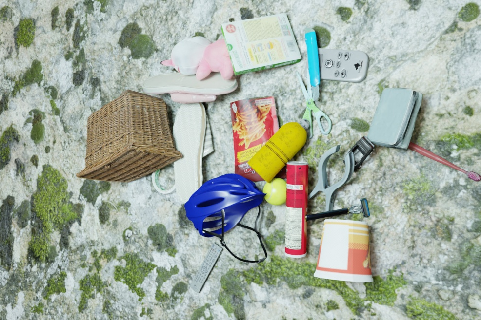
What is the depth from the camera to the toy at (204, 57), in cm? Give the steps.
Edges: (161, 62), (231, 61)
Actual span across the view ~ 18.1 cm
Span in the image = sqrt((231 - 161)**2 + (62 - 61)**2) = 70 px
Focal length ~ 450 px
Depth = focal length * actual span / span in the image = 450 * 18.1 / 70 = 116.4 cm
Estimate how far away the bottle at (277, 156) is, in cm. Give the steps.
Edges: (301, 125), (257, 173)
Actual span across the view ~ 15.4 cm
Span in the image = sqrt((301 - 257)**2 + (173 - 125)**2) = 65 px
Depth = focal length * actual span / span in the image = 450 * 15.4 / 65 = 106.6 cm
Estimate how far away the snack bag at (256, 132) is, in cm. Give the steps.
Edges: (252, 98), (258, 181)
Actual span across the view ~ 21.0 cm
Span in the image = sqrt((258 - 252)**2 + (181 - 98)**2) = 83 px
Depth = focal length * actual span / span in the image = 450 * 21.0 / 83 = 113.9 cm
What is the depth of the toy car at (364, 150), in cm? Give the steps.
Edges: (374, 145), (353, 170)
Actual span across the view ~ 7.2 cm
Span in the image = sqrt((374 - 353)**2 + (170 - 145)**2) = 33 px
Depth = focal length * actual span / span in the image = 450 * 7.2 / 33 = 98.2 cm
